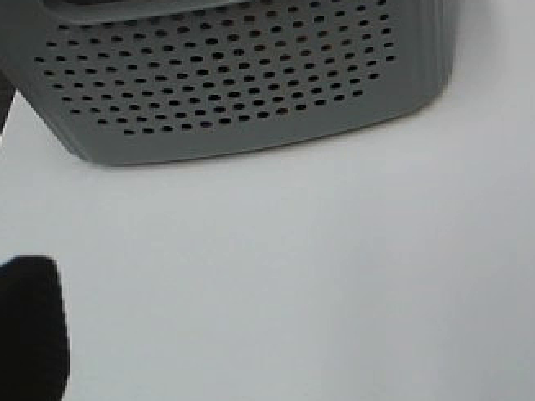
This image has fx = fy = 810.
1. Assess: does a 60 centimeters forward motion of the gripper leave the fingertips short of the grey perforated basket at 256,53? Yes or no?
No.
2. Does the grey perforated basket at 256,53 lie to the left of the gripper? Yes or no?
Yes.
